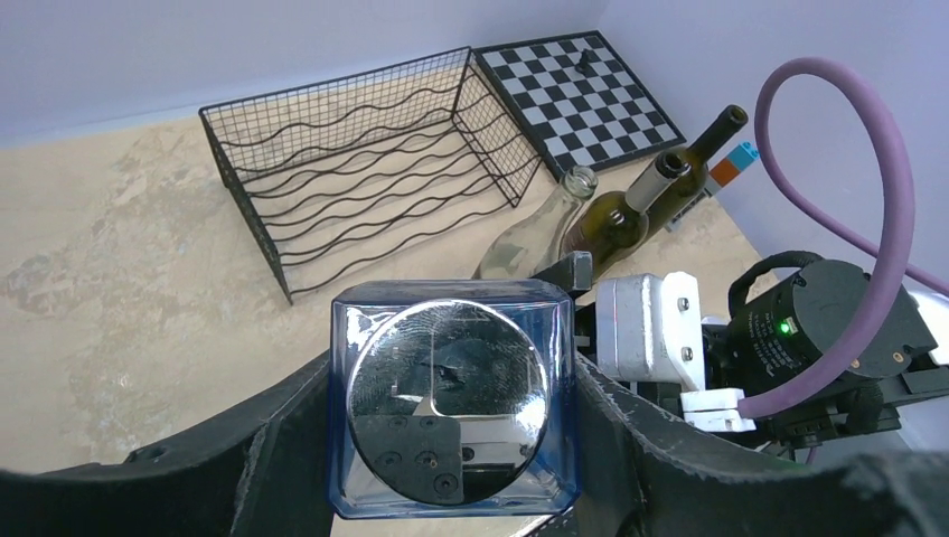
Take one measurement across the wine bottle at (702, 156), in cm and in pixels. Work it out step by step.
Actual size: about 20.8 cm
Edge pixels: (650, 236), (736, 105)
Size in the image = sqrt((736 - 650)^2 + (236 - 105)^2) = 157 px
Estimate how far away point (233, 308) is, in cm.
58.3
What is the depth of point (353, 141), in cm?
73.7
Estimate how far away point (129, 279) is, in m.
0.57
